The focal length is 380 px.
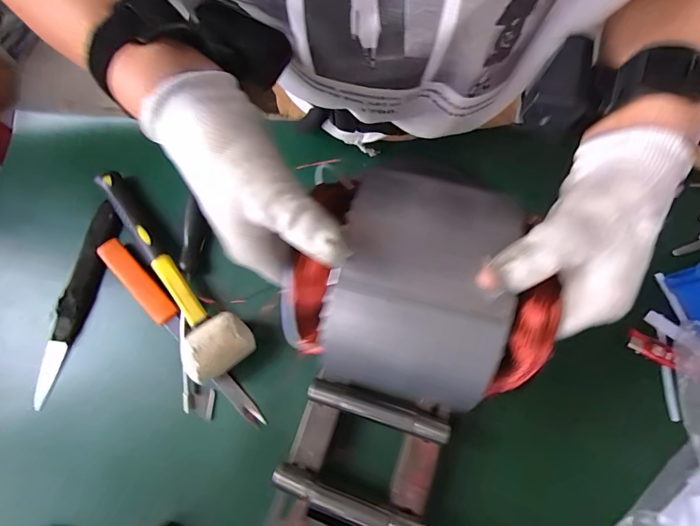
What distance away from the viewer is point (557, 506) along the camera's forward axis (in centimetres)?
37.9

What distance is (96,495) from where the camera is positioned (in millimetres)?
425

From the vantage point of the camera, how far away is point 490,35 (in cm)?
20.0

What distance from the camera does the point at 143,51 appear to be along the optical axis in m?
0.195

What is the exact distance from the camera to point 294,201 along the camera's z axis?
0.621 feet

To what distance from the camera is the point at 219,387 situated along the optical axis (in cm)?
41.5

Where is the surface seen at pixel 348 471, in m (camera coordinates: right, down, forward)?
(-0.001, 0.214, 0.396)

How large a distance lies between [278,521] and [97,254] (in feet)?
1.172

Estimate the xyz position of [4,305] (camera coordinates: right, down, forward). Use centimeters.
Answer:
(-39.8, 4.8, 45.8)

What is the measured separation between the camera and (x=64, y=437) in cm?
43.1

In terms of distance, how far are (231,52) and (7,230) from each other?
433mm

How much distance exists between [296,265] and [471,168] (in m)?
0.323

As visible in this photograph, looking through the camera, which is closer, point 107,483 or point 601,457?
point 601,457

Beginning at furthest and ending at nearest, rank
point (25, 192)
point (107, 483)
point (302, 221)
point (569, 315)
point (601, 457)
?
point (25, 192) > point (107, 483) > point (601, 457) > point (569, 315) > point (302, 221)

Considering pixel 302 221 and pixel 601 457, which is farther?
pixel 601 457

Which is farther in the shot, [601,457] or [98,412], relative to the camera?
[98,412]

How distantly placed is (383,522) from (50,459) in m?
0.357

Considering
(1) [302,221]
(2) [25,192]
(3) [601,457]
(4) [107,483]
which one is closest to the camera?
(1) [302,221]

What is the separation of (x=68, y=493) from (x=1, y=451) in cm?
8.0

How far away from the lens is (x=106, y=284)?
1.544 ft

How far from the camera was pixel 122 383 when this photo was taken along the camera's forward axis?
475 millimetres

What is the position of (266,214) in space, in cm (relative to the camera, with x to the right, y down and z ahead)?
(-4.1, -2.4, 19.1)

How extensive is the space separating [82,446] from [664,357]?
0.642m
